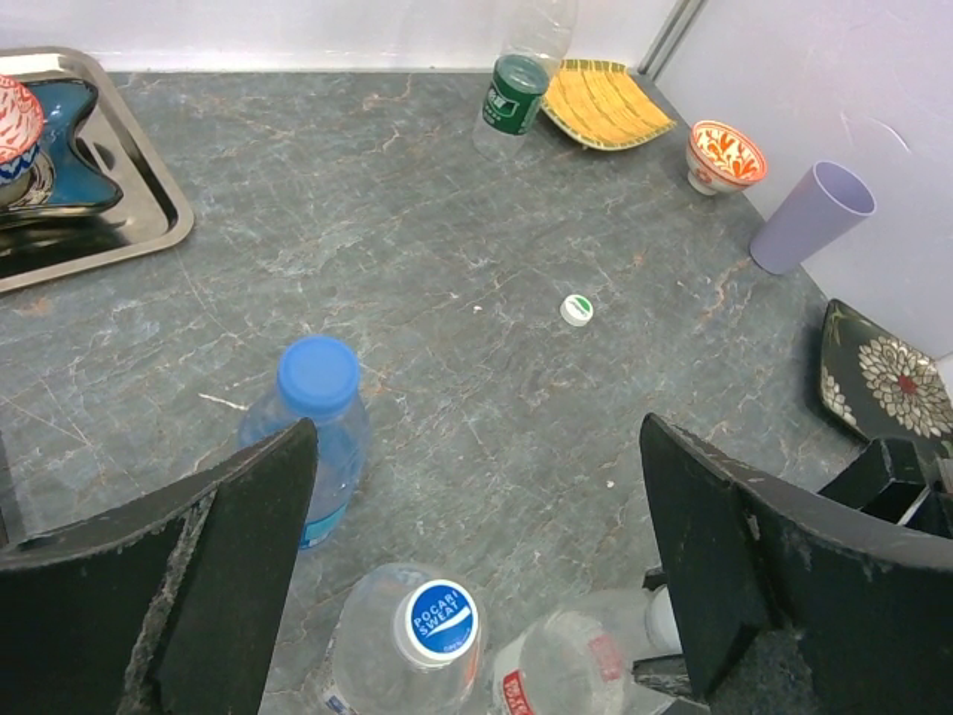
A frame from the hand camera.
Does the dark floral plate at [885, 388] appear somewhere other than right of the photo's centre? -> No
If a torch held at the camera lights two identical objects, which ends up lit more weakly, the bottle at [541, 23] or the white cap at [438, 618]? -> The bottle
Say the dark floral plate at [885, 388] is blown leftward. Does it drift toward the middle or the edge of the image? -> The middle
